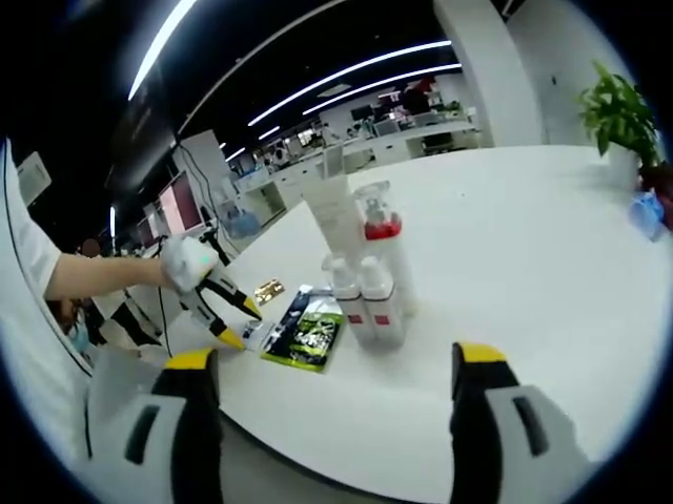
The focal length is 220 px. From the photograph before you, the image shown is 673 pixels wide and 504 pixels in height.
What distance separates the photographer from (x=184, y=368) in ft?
0.23

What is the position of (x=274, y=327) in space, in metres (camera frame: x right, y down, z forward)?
(-0.099, 0.126, 0.342)

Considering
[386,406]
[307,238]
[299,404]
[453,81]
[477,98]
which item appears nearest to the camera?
[386,406]

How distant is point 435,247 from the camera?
36.0 cm

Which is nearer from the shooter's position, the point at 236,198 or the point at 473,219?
the point at 473,219

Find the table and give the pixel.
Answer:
(547,264)

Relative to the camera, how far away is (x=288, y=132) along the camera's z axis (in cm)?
489.5

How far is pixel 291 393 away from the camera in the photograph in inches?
8.78

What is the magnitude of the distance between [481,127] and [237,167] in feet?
17.15

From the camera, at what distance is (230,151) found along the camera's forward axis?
477.9 cm

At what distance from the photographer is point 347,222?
0.23 metres

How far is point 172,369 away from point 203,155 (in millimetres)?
4916

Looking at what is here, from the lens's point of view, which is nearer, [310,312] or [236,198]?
[310,312]

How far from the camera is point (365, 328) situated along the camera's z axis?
231 mm

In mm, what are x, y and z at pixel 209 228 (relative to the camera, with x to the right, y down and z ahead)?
(-449, -83, 702)

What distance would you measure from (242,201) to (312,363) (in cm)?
378.6

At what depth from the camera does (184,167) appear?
60.8cm

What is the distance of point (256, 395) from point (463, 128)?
8.797ft
